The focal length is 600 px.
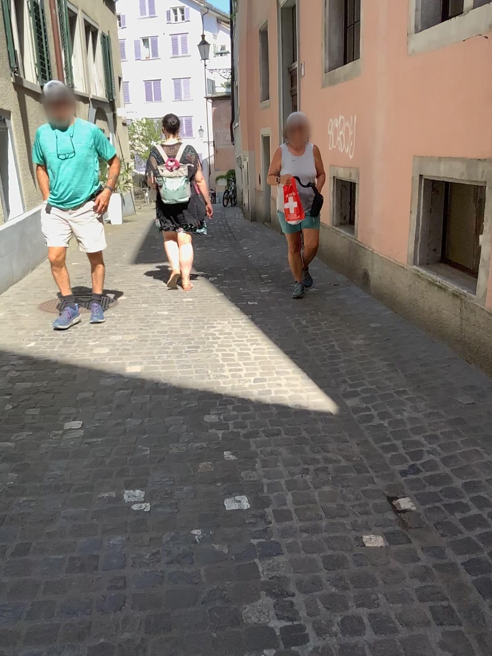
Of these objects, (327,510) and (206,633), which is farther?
(327,510)

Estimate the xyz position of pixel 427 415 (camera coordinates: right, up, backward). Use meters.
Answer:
(0.92, -0.45, -3.04)

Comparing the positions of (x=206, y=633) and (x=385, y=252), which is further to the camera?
(x=385, y=252)

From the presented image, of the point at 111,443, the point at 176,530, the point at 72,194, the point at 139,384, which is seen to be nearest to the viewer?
the point at 176,530

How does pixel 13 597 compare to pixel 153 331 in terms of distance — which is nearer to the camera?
pixel 13 597

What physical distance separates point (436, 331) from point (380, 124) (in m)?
1.79

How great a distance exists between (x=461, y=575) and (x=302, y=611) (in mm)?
565

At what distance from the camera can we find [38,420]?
307 centimetres

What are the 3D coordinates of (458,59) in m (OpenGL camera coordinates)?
(1.23, 1.55, -3.48)

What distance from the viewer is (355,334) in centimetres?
435

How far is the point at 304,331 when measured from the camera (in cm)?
451

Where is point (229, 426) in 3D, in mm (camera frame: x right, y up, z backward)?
(-85, -501, -3035)

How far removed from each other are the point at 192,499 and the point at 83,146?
314 cm

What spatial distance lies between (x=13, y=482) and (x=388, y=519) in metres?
1.53

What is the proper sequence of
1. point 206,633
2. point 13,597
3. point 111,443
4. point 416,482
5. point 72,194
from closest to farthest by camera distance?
point 206,633 < point 13,597 < point 416,482 < point 111,443 < point 72,194

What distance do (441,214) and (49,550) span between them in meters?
3.63

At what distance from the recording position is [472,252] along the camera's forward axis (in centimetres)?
449

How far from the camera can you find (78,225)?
4783 millimetres

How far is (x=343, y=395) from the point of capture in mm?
3401

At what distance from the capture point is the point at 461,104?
11.5ft

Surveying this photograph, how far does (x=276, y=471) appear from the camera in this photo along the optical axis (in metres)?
2.62

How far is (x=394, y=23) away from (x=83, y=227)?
284 centimetres

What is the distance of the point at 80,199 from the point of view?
4641 mm
